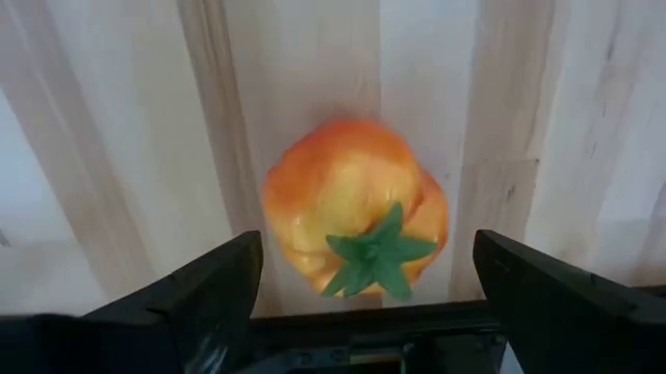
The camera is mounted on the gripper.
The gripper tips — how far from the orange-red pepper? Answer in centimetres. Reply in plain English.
I'd put it at 2.1 cm.

